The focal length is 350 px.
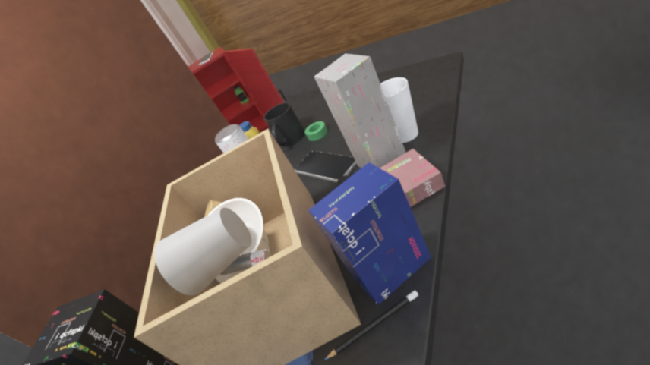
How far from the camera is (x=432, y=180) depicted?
0.557 m

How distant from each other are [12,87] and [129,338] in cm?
72.1

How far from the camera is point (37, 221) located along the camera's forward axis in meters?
0.806

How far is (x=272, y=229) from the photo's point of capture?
67.5cm

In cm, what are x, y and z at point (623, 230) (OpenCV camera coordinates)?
(90.3, 14.5, 105.7)

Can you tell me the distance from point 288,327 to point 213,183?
12.02 inches

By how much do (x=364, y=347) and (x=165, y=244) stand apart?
27.3 cm

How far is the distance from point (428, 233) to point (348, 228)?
0.603ft

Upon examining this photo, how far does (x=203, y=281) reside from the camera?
428 mm

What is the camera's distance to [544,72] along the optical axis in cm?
176.8

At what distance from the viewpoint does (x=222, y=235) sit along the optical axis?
41.2 cm

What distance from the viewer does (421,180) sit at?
0.557 m

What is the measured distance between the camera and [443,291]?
3.812ft

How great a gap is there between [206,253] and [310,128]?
528mm

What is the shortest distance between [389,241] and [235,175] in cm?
31.9

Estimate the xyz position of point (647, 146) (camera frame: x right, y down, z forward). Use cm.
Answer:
(113.0, -12.8, 122.6)

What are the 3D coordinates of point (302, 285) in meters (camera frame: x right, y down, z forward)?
(-0.025, 0.115, 0.393)

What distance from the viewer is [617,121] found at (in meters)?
1.358
